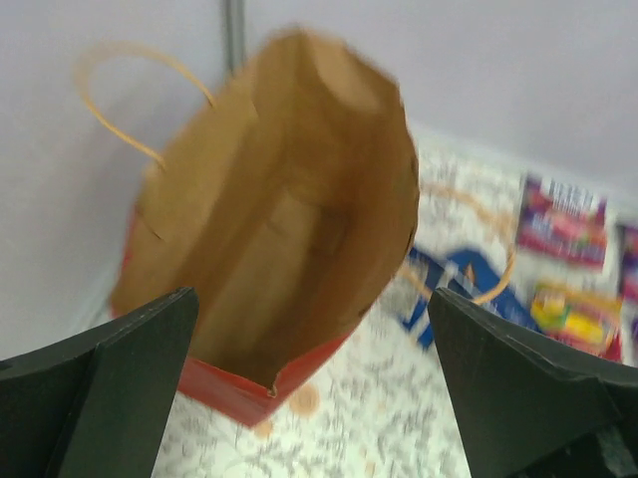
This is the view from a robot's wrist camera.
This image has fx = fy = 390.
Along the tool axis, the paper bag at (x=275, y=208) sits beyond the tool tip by 12.9 in.
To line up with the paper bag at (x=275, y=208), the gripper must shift left.
